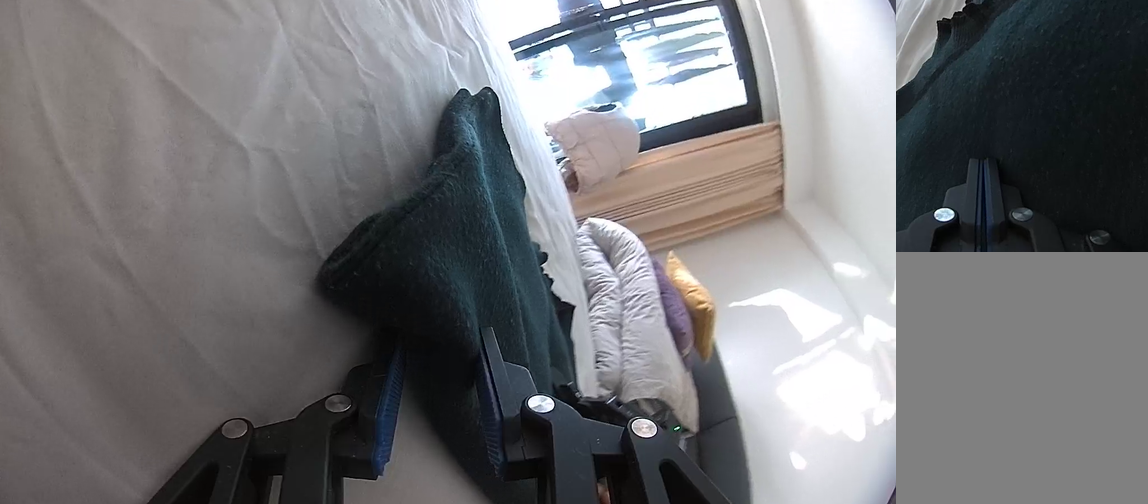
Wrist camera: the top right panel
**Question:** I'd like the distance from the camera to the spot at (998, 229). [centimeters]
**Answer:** 7.2 centimeters.

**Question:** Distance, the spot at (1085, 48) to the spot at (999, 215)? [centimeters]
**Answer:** 6.8 centimeters.

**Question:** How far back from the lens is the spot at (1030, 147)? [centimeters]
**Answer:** 10.5 centimeters.

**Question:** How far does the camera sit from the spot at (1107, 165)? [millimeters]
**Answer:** 81 millimeters.

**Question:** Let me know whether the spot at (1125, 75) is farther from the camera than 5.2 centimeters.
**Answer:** Yes.

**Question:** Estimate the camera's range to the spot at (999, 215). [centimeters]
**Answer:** 7.7 centimeters.

